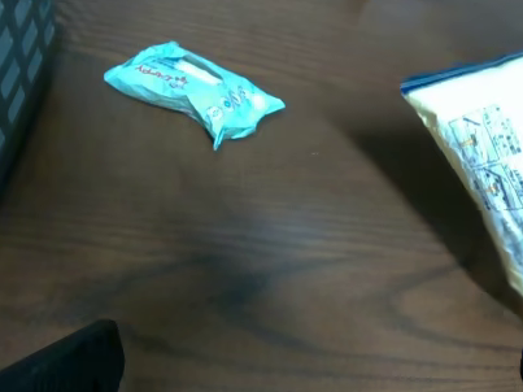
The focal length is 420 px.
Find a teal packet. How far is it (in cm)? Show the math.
Pixel: (168, 77)
Opposite edges: (135, 56), (255, 129)
Size in pixels = √((255 - 135)² + (129 - 56)²) = 140 px
Actual size ≈ 11.3 cm
Depth = focal length · actual size / size in pixels = 420 · 11.3 / 140 = 33.9 cm
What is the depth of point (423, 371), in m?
0.296
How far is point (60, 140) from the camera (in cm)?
30.7
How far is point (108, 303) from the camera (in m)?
0.262
